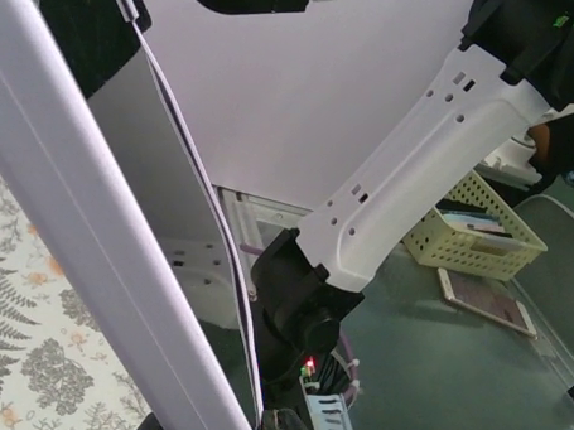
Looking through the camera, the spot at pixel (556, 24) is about 35.7 cm away.
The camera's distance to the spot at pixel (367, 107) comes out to 76.8 cm.
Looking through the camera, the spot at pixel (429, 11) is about 70.6 cm away.
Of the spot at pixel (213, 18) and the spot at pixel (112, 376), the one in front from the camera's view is the spot at pixel (112, 376).
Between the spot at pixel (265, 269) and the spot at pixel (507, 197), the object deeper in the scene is the spot at pixel (507, 197).
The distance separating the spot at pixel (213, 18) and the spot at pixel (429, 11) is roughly 26.6 cm.
